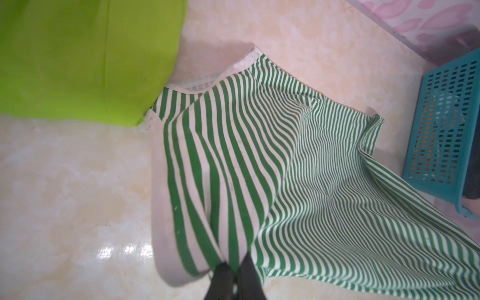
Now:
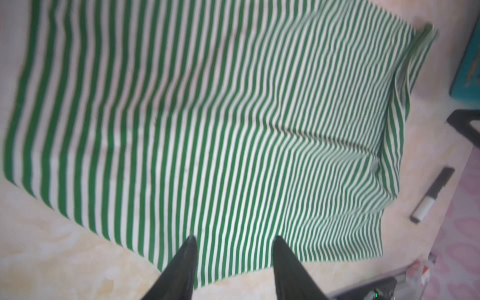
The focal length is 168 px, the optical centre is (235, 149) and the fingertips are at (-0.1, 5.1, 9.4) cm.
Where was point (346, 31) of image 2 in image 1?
[324, 121]
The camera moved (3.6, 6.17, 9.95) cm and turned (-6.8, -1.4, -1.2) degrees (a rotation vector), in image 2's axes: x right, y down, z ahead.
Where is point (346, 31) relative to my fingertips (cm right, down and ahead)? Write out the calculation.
Match in image 1: (324, 121)
Lens distortion: small
Without the rotation = (324, 121) rotated by (6.8, 1.4, 1.2) degrees = (333, 101)
Shift in y = 101 − 31 = 70 px
Pixels from centre = 101 − 149 = -48 px
Depth = (focal length × move down − pixels from centre × move ahead) ÷ shift = (168 × 6.17 − (-48) × 9.95) ÷ 70 = (1036.56 − (-477.6)) ÷ 70 = 1514.16 ÷ 70 = 21.6 cm
Right of the camera ≈ 14.4 cm
Down from the camera ≈ -14.2 cm
Offset = (right, down, depth) − fingertips = (14.4, -14.2, 21.6) − (-0.1, 5.1, 9.4) = (14.5, -19.3, 12.2) cm
Between the fingers? no
